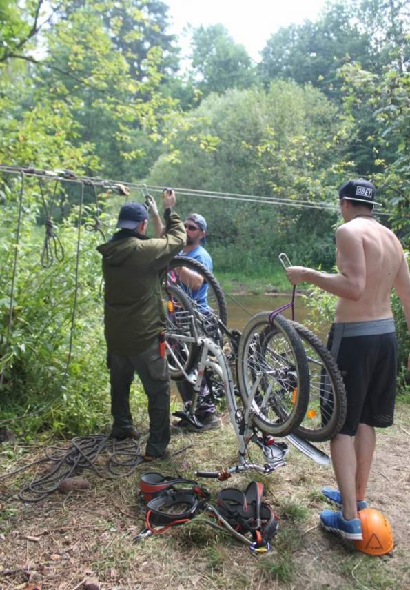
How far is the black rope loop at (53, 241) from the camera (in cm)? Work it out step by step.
Endpoints: (50, 218), (44, 268)
True size ≈ 35.7 cm
Size in pixels = √((50 − 44)² + (268 − 218)²) = 50 px
Focal length ≈ 480 px
Depth = focal length × true size ÷ size in pixels = 480 × 35.7 ÷ 50 = 342.7 cm
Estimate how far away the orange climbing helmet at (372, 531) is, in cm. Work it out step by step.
Endpoints: (374, 508), (374, 556)
True size ≈ 23.5 cm
Size in pixels = 556 − 508 = 48 px
Depth = focal length × true size ÷ size in pixels = 480 × 23.5 ÷ 48 = 235.0 cm
